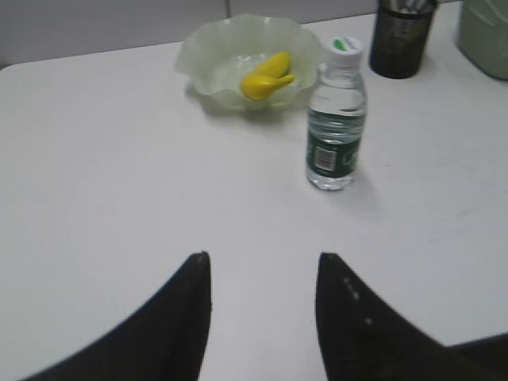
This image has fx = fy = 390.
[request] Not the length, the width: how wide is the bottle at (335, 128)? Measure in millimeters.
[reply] 56 millimeters
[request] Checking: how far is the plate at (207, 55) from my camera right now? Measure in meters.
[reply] 0.610 meters
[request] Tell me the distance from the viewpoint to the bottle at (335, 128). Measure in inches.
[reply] 15.2 inches
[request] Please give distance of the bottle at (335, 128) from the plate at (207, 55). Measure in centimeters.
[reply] 30.5 centimeters
